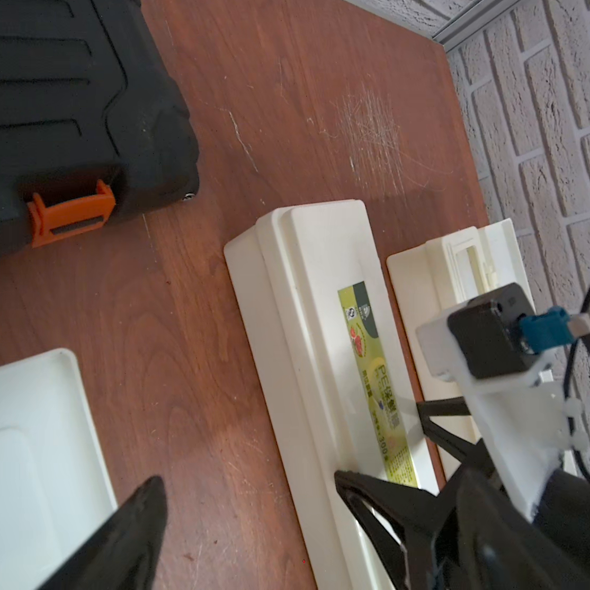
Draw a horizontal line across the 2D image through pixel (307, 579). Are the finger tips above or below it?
above
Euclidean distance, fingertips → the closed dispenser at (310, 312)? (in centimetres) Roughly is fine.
~13 centimetres
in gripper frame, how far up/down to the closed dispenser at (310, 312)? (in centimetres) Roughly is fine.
down: 3 centimetres
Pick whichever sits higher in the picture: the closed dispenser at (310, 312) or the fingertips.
the closed dispenser at (310, 312)
